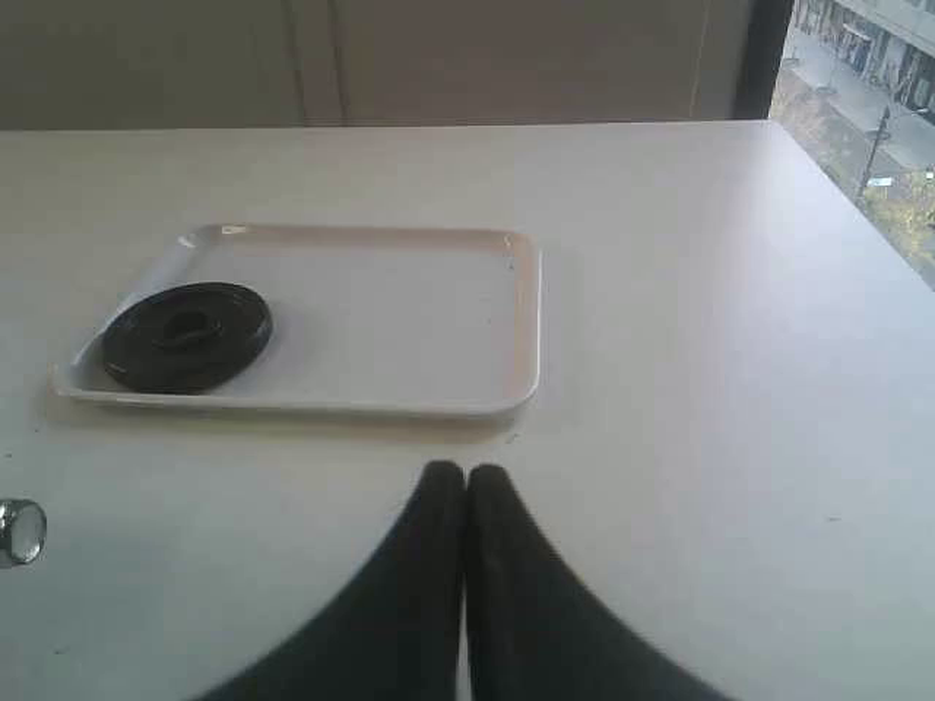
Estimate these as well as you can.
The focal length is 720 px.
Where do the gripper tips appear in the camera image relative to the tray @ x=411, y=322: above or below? below
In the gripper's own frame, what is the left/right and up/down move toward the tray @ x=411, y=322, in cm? 3.0 centimeters left and 8.7 centimeters down
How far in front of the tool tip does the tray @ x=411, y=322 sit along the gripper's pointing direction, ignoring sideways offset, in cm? about 32.1 centimeters
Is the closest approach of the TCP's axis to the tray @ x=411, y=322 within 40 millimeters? no
